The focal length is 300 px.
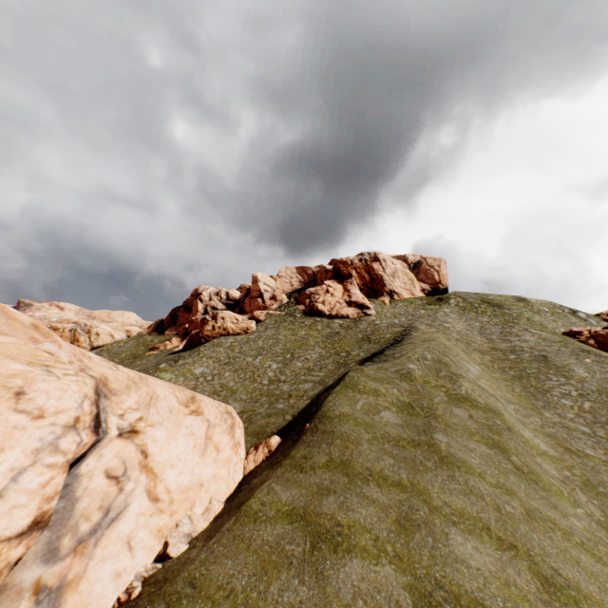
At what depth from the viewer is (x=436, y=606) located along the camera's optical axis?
7715 millimetres

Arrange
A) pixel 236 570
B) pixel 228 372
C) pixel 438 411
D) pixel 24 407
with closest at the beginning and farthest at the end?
pixel 24 407
pixel 236 570
pixel 438 411
pixel 228 372

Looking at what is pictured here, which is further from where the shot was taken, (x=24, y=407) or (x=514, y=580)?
(x=514, y=580)

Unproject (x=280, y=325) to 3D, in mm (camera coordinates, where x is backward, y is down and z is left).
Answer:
(-50500, 3551, 3866)

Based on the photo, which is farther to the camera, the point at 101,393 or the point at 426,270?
the point at 426,270

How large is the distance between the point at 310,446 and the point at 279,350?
2691 cm

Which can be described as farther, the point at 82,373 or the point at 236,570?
the point at 82,373

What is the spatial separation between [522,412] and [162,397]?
2340cm

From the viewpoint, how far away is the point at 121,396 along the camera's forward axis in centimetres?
1109

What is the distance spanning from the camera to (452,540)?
952 centimetres

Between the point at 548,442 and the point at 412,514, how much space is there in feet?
44.5

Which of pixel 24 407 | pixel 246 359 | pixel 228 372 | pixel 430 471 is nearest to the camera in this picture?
pixel 24 407

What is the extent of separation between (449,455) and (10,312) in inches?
716

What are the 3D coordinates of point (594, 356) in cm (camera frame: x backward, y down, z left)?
(-3381, 586, -3228)

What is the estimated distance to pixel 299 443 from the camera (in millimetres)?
15258

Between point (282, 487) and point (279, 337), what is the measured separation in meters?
33.4

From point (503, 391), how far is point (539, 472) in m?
11.5

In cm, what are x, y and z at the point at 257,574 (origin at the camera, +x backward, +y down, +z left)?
(-838, 745, 127)

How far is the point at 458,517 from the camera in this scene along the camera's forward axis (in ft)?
34.7

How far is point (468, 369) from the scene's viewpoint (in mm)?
25812

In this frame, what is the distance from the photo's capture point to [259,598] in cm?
787

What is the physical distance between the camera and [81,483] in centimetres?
902

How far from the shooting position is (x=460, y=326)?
1800 inches
